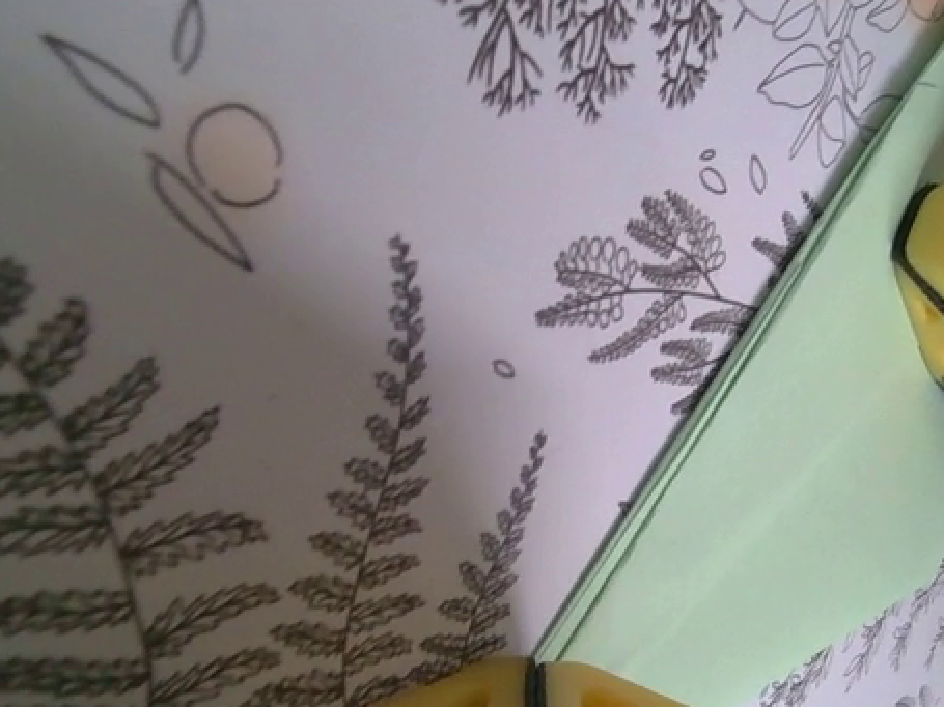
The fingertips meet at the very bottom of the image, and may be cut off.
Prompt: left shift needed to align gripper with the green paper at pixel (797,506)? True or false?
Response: false

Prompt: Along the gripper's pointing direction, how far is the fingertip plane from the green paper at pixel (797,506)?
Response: approx. 1.8in

